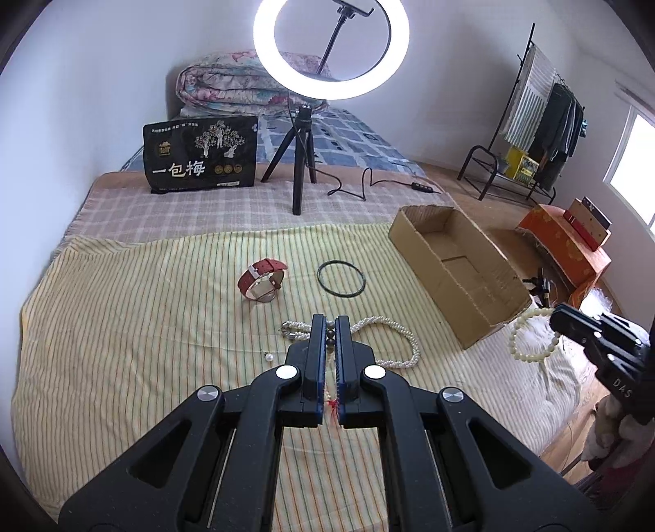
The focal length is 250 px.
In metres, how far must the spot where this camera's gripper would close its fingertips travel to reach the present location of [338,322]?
0.020

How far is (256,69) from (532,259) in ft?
6.142

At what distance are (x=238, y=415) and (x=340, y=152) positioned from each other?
0.832 metres

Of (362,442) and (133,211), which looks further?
(133,211)

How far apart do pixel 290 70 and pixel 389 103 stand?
1.533 m

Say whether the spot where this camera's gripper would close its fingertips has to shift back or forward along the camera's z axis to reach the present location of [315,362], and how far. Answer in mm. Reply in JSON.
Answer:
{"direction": "back", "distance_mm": 47}

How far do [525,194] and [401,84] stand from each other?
211.2 centimetres

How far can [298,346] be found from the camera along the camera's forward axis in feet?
0.313

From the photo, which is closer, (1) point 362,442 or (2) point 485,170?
(1) point 362,442

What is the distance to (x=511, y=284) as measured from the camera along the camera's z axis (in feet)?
1.226

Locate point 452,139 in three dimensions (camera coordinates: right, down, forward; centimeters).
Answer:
(108.0, -103.3, 182.6)

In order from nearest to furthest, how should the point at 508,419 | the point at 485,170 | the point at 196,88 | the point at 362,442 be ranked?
the point at 362,442 < the point at 508,419 < the point at 196,88 < the point at 485,170

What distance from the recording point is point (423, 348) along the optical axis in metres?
0.300

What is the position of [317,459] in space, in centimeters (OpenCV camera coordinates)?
(-1.1, 19.3, 18.5)

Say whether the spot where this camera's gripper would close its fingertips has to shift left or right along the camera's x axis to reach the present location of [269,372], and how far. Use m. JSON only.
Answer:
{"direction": "left", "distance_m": 0.020}

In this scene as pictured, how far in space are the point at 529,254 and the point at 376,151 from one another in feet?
4.187

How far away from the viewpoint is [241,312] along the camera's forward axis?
287 mm

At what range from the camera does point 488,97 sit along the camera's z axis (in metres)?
1.530

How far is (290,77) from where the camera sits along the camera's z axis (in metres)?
0.329

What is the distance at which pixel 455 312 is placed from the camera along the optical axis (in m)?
0.321

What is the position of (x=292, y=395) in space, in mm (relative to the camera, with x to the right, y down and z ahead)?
(-12, 44, 72)

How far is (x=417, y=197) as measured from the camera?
2.030 ft

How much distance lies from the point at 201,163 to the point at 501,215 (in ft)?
6.531

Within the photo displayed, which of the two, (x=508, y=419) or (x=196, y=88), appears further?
(x=196, y=88)

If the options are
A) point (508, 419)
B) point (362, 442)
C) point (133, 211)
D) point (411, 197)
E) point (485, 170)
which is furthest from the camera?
point (485, 170)

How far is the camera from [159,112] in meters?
0.723

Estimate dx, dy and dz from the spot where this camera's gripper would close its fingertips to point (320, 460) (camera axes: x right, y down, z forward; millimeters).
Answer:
(-7, 160, 55)
